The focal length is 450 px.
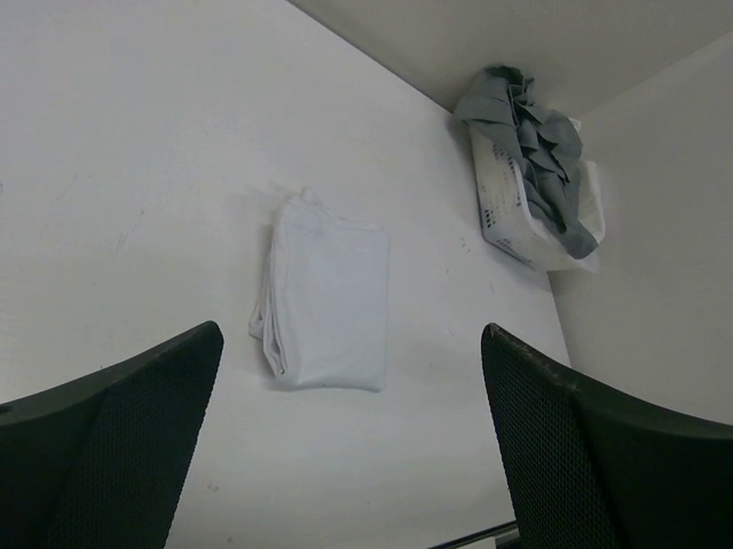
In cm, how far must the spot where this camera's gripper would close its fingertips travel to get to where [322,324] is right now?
30.1

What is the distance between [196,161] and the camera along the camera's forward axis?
430mm

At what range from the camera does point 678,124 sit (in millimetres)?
809

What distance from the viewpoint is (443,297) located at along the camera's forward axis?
63.5 centimetres

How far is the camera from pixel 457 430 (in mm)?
559

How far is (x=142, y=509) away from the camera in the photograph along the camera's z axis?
3.85 inches

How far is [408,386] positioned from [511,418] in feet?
1.369

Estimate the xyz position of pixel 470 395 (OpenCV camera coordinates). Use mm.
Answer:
(138, 156, 600)

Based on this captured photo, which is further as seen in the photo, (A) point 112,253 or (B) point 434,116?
(B) point 434,116

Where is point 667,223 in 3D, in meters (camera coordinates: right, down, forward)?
(0.538, -0.099, 0.797)

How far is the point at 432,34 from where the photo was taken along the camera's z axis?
2.392ft

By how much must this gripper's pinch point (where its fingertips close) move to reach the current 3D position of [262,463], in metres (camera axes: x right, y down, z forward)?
(-0.081, 0.138, 0.225)

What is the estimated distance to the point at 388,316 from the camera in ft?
1.781

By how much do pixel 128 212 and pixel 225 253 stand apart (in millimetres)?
87

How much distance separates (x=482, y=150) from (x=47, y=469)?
0.845m

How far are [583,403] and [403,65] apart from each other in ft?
2.654

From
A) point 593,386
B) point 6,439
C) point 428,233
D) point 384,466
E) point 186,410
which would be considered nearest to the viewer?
point 6,439

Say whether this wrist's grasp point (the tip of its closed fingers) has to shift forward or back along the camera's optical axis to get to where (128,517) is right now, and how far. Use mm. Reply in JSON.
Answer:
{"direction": "back", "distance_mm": 57}

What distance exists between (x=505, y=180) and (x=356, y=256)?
36.8 centimetres

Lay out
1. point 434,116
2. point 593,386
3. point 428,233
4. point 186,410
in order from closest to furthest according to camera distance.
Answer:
point 593,386
point 186,410
point 428,233
point 434,116

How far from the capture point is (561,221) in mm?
697

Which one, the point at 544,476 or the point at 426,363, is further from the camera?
the point at 426,363

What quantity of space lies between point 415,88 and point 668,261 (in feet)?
1.778

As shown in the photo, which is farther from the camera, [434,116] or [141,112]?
[434,116]

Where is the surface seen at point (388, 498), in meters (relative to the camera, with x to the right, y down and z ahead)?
(0.022, 0.221, 0.451)

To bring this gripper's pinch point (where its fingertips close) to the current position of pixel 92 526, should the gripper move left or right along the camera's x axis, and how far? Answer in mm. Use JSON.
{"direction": "left", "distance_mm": 44}

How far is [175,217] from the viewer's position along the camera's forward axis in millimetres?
396
